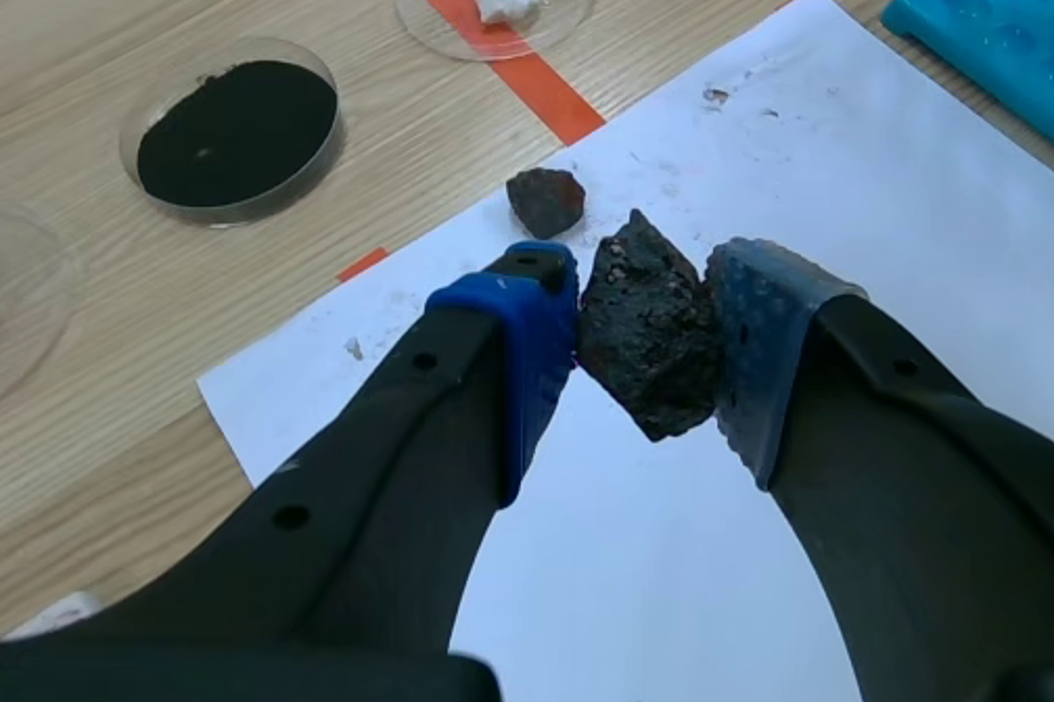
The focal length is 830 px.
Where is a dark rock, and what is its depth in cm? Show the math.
Location: (649, 310)
Edge pixels: (599, 383), (702, 282)
Span in pixels = sqrt((702 - 599)**2 + (383 - 282)**2) = 144 px
Physical span ~ 2.4 cm
Depth = focal length * physical span / span in pixels = 830 * 2.4 / 144 = 13.8 cm
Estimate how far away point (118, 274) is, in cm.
30.8
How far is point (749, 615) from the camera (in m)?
0.240
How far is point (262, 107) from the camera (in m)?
0.342
